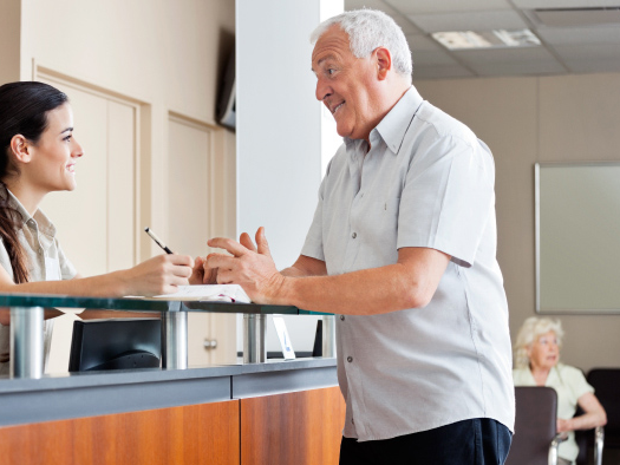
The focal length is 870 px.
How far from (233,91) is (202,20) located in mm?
519

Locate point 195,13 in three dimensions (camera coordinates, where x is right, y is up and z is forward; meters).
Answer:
(-0.75, 1.43, 5.69)

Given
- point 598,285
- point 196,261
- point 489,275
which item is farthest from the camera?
point 598,285

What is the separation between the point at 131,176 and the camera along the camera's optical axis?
16.8 feet

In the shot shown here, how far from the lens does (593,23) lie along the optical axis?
626 cm

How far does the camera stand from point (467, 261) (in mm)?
1618

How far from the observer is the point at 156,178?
5.24 meters

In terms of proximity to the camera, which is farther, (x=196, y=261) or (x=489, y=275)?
(x=196, y=261)

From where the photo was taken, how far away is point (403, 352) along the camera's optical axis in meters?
1.68

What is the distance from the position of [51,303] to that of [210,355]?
15.1ft

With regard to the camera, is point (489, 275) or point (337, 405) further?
point (337, 405)

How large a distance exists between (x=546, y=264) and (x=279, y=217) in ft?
15.4

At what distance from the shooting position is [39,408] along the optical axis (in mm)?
1326

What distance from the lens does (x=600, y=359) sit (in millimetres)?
7523

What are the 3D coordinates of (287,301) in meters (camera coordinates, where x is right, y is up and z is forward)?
(-0.04, -0.13, 1.64)

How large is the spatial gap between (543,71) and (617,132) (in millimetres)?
824

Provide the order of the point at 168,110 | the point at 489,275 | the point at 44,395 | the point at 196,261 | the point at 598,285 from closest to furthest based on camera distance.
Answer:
the point at 44,395 < the point at 489,275 < the point at 196,261 < the point at 168,110 < the point at 598,285

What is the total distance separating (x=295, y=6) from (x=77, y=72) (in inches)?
54.9

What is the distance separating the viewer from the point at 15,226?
6.99ft

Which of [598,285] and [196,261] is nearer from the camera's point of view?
[196,261]

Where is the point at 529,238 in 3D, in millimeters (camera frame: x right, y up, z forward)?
(1940, -57, 7762)

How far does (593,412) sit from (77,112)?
3733 millimetres

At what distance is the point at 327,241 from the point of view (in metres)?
1.92
